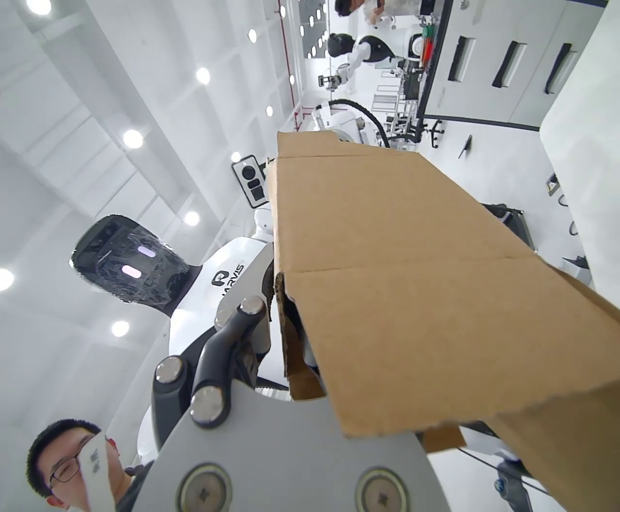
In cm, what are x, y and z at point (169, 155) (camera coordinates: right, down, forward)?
(-241.4, -171.1, 412.2)

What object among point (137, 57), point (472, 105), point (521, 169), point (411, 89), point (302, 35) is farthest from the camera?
point (302, 35)

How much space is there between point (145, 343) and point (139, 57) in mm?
4969

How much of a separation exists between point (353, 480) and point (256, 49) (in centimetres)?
714.7

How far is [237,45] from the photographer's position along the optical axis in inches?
191.14

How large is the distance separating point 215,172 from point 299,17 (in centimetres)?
508.4

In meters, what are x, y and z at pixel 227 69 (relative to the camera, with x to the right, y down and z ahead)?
(-1.638, -3.910, 4.846)

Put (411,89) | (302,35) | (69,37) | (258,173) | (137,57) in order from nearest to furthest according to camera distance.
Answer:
(258,173)
(69,37)
(137,57)
(411,89)
(302,35)

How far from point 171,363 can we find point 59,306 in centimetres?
474.6

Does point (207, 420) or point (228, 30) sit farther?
point (228, 30)

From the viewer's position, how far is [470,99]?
717 mm

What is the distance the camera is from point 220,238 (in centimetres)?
495.6

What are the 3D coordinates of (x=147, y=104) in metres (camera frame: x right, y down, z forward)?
(-2.589, -2.432, 3.693)

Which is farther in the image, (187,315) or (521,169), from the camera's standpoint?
(521,169)

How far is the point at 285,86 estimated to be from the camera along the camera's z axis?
21.000ft

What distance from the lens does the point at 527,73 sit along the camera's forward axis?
1.975 feet

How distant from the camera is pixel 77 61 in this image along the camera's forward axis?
9.416 feet

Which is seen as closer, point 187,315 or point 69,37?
point 187,315

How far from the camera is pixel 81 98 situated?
9.947 ft

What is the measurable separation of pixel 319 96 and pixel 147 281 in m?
8.14

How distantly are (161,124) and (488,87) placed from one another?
476.5cm

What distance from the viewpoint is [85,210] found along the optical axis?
3304mm

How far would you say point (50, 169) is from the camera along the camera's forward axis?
9.445 feet
